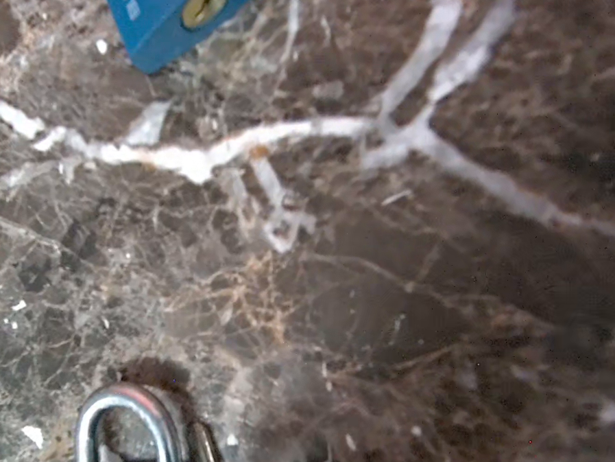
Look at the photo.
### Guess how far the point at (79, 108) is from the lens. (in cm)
12.0 centimetres.

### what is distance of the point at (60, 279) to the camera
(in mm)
118 millimetres.

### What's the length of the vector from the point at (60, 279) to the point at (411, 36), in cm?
10.0 centimetres.

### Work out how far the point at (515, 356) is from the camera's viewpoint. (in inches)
3.7 inches.

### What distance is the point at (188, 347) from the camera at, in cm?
10.9 centimetres.

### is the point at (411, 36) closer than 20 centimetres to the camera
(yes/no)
Yes.

